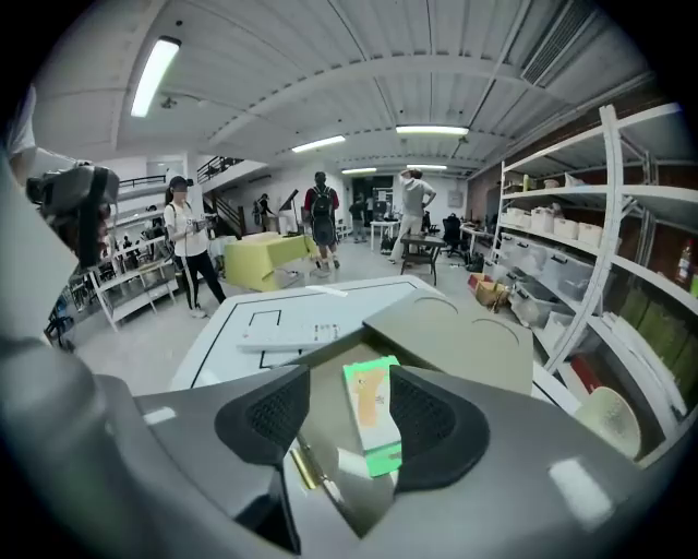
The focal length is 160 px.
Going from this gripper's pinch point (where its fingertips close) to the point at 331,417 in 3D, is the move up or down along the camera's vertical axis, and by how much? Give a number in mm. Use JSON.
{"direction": "down", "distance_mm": 100}

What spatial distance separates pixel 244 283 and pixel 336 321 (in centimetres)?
161.7

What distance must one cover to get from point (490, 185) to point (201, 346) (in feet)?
18.862

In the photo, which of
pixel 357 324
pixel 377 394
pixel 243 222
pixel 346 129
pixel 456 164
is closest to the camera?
pixel 377 394

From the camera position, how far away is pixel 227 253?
1629 millimetres

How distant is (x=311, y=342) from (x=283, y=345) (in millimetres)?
49

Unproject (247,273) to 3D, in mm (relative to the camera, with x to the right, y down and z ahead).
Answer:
(-1013, -97, 1514)

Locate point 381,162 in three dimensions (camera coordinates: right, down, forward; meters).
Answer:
(1.055, -3.799, 4.453)

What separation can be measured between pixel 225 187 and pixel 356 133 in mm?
5111

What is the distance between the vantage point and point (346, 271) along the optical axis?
288.3 centimetres

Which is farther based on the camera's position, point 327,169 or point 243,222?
point 243,222

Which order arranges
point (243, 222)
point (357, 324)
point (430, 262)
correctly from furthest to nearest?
point (243, 222) > point (430, 262) > point (357, 324)

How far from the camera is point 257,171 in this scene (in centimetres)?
439.2

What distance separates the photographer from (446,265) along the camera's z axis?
10.323 feet

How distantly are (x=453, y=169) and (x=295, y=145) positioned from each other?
190.89 inches

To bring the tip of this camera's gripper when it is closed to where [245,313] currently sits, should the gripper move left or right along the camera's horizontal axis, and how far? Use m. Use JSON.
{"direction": "left", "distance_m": 0.238}

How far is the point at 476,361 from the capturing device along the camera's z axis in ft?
0.541

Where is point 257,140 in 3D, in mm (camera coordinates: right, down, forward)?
(-1988, -3171, 2713)

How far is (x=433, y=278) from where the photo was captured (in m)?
2.557

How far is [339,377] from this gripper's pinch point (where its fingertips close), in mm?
130

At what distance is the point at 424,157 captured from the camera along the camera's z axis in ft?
13.369

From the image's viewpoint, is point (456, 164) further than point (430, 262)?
Yes

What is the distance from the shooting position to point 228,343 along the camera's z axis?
269mm

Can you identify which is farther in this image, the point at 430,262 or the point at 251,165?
the point at 251,165

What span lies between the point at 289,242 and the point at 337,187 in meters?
4.309

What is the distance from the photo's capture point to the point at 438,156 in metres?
3.916

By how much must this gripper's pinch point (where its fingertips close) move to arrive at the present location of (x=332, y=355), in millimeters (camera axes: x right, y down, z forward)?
(-16, 55, 128)
